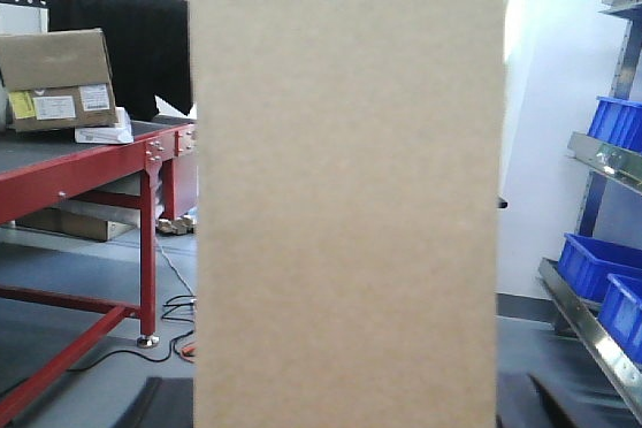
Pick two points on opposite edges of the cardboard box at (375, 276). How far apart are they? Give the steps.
Physical span ≈ 4.3 cm
Opposite edges: (198, 276), (494, 276)
Span in the image = 494 - 198 = 296 px
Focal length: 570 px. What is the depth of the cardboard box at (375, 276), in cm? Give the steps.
Distance = focal length * physical span / span in the image = 570 * 4.3 / 296 = 8.3 cm
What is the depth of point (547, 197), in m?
2.604
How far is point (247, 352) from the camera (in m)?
0.084
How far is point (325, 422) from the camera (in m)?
0.085
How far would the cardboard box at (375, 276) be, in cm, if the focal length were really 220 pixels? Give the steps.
Distance = focal length * physical span / span in the image = 220 * 4.3 / 296 = 3.2 cm
